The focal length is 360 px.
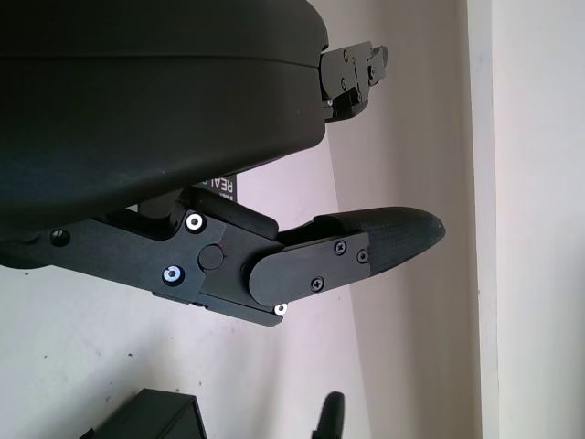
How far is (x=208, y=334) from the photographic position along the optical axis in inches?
8.47

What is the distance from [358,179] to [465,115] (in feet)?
0.485

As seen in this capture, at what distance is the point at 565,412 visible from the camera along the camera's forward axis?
485mm

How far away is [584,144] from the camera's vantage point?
37.6 cm

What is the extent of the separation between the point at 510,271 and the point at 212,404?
0.401 meters

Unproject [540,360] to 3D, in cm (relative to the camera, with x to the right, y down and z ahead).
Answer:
(33.1, 19.2, 47.3)

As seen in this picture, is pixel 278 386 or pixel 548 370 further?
pixel 548 370

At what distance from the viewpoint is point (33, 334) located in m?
0.125

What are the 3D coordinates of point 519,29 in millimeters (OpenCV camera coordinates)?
(233, -191, 364)

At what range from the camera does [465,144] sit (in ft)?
1.345

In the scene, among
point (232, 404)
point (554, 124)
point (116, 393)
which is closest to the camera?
point (116, 393)

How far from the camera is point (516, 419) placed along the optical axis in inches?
20.23

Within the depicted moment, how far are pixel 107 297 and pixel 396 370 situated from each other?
1.685 ft

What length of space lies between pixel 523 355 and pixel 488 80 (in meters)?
0.362

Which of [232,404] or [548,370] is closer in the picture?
[232,404]

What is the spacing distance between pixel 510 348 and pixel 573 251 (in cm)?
15.8

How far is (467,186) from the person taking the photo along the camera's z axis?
1.390 ft

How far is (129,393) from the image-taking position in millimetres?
159

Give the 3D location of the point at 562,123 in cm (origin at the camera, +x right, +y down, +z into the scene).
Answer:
(28.7, -9.9, 37.6)

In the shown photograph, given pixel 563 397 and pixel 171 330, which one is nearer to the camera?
pixel 171 330

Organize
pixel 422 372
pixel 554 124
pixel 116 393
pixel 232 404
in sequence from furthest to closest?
pixel 422 372 > pixel 554 124 > pixel 232 404 > pixel 116 393

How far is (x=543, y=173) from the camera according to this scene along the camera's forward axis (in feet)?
1.306

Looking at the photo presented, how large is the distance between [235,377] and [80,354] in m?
0.119
